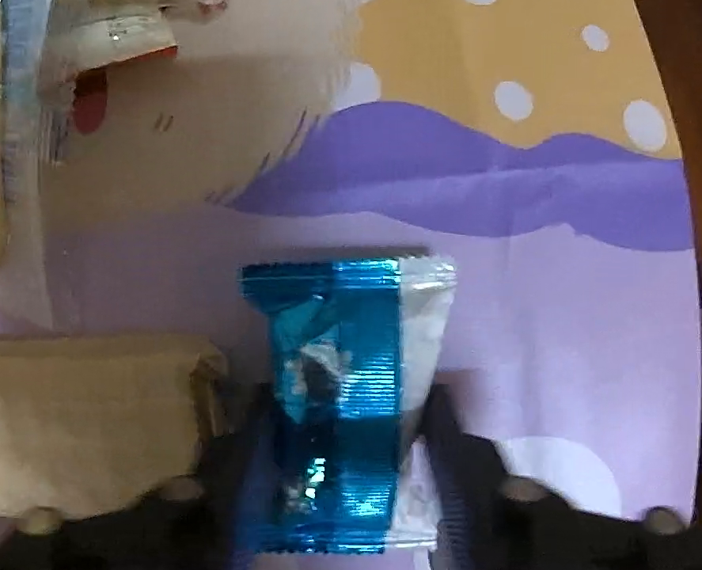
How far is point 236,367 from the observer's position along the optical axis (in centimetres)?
12.7

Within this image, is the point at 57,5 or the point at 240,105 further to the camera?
the point at 240,105

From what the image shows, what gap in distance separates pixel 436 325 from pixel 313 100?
72 millimetres

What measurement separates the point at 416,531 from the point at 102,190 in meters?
0.131

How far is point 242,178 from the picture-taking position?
0.423 ft

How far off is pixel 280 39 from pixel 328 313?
8.4 cm

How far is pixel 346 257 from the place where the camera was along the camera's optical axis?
5.04 inches

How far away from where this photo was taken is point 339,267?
10.9 centimetres

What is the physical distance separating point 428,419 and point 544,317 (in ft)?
0.152

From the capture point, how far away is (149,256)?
0.128 metres

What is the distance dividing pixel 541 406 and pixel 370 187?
0.078 m

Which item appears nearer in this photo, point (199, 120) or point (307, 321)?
point (307, 321)

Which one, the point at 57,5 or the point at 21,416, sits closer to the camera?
the point at 57,5

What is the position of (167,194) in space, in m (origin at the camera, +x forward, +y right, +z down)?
(0.129, -0.052, -0.026)

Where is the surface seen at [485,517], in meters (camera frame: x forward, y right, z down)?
(0.076, 0.024, 0.041)

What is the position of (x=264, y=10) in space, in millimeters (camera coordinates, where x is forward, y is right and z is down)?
(131, -27, -85)

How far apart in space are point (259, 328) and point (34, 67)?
0.300ft

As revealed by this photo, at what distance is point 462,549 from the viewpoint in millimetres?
73

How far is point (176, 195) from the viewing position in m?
0.129

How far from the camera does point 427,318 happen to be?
0.360ft

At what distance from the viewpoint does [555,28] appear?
13.1 cm
